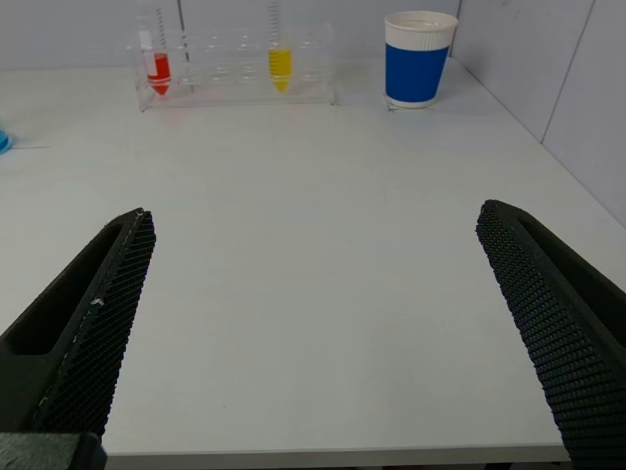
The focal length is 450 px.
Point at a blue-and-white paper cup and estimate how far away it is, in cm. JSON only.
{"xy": [419, 31], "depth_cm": 45.6}
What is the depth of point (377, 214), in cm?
36.4
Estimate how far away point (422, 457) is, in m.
0.22
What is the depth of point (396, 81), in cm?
50.7
